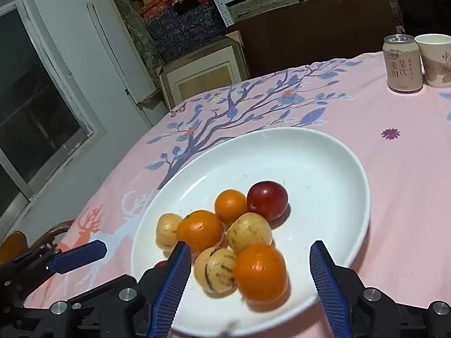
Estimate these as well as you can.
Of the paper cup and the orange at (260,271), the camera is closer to the orange.
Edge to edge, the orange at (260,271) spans 37 millimeters.
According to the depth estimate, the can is 296 millimeters from the camera.
